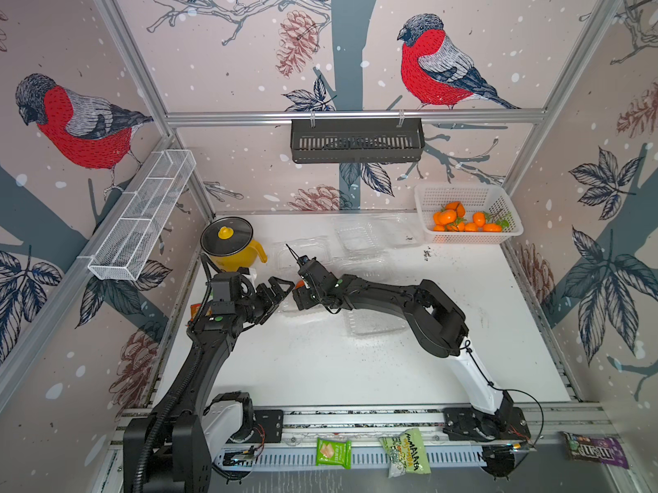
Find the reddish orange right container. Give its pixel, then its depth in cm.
(458, 206), 114.3 cm
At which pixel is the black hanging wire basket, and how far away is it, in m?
(394, 139), 0.956 m
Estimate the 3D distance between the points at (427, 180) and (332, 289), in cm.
67.0
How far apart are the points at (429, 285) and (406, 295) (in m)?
0.050
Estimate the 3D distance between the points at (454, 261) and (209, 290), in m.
0.818
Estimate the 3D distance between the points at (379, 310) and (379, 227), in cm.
56.1
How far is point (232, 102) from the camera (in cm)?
92.2
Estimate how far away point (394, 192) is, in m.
1.221
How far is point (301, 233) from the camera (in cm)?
113.1
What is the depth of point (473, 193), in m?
1.207
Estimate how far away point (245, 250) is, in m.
0.976
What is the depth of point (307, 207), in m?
1.265
